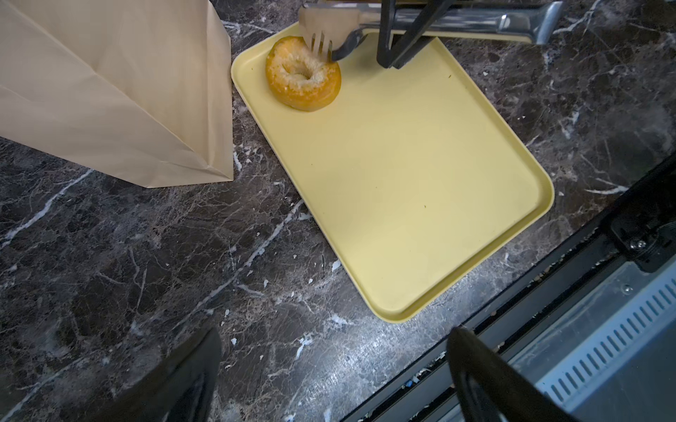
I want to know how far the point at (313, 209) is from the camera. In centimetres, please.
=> 29.2 cm
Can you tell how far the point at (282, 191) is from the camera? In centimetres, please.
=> 30.8 cm
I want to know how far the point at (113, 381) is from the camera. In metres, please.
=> 0.265 m
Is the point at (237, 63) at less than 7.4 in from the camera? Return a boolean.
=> false
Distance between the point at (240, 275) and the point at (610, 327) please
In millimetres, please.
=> 447 mm
